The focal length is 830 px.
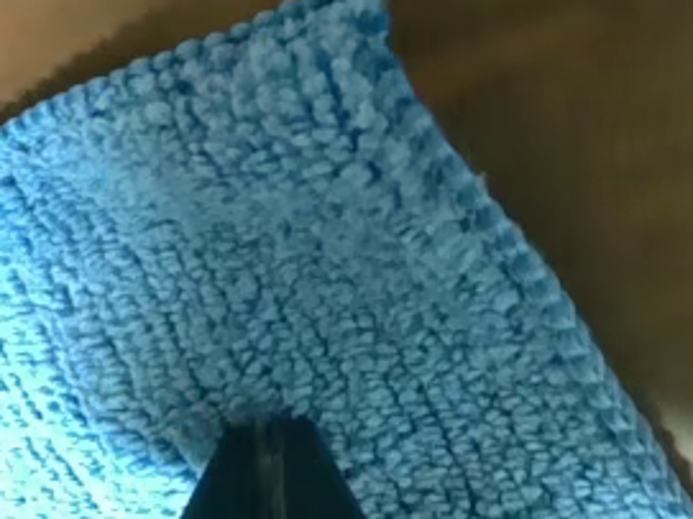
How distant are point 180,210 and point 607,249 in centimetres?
4.4

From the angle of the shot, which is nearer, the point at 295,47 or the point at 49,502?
the point at 295,47

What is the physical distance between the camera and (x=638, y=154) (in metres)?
0.082

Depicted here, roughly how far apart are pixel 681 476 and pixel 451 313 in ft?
0.096

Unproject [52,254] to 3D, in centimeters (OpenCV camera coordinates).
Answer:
(-3.4, -0.1, 9.3)

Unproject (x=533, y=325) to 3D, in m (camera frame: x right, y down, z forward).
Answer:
(0.019, 0.006, 0.087)

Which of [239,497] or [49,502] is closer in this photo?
[239,497]

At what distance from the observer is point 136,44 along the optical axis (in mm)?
87

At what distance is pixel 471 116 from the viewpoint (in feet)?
0.274

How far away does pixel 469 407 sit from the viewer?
0.300ft

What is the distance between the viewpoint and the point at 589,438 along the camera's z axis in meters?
0.090

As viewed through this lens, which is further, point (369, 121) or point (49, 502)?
point (49, 502)

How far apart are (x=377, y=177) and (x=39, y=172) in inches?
1.48

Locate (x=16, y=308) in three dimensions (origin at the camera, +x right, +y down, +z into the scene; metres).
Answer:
(-0.039, 0.006, 0.097)

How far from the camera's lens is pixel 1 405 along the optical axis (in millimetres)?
102

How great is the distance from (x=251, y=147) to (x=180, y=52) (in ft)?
0.041

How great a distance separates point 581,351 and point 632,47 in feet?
0.099

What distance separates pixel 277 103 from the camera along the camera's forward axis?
8.2cm

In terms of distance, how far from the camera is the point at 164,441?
99 millimetres

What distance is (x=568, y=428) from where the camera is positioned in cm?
9.0

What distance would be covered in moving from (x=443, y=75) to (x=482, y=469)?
4.3 centimetres
